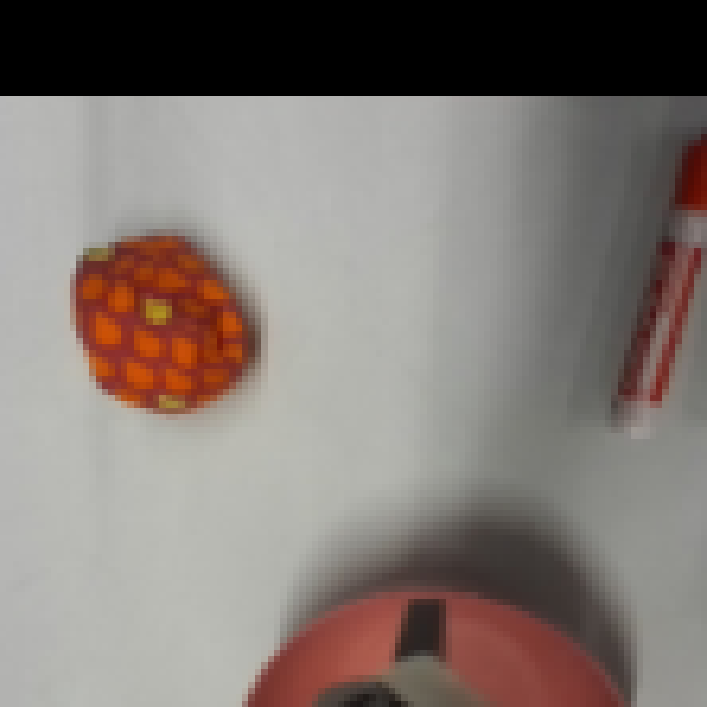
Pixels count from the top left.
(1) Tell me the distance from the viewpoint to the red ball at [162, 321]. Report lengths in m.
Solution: approx. 0.316 meters
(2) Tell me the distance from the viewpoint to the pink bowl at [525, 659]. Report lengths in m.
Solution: approx. 0.338 meters
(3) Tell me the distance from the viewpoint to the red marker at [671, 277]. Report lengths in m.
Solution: approx. 0.305 meters
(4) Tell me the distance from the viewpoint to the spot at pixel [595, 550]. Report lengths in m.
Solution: approx. 0.333 meters
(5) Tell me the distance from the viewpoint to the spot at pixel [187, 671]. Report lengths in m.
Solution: approx. 0.386 meters
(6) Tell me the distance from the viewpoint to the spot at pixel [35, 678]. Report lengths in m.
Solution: approx. 0.405 meters
